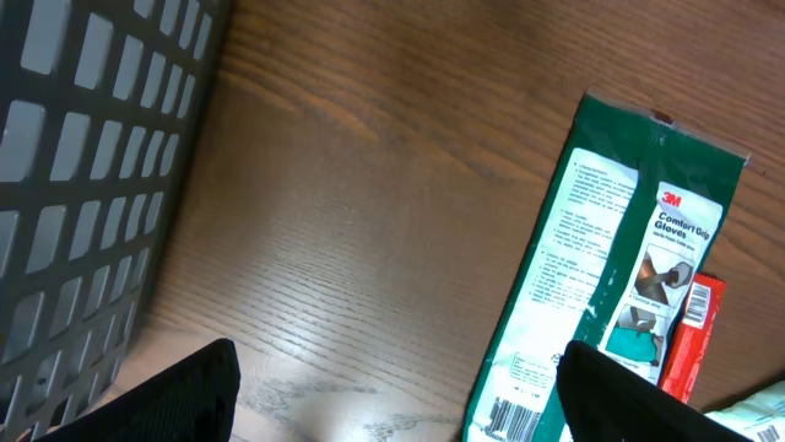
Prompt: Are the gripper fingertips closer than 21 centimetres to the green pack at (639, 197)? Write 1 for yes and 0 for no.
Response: 0

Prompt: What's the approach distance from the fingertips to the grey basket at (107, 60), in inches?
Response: Something like 3.6 inches.

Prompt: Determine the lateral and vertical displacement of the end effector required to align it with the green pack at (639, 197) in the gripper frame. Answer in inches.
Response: Move the gripper 7.1 inches right and 1.6 inches down.

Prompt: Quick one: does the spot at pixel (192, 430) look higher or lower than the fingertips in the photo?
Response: In the photo, the spot at pixel (192, 430) appears lower than the fingertips.

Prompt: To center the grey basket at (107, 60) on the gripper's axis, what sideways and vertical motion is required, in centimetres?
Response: It's 11.1 centimetres left and 6.1 centimetres up.

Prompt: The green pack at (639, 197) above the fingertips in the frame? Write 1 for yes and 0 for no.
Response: 1.

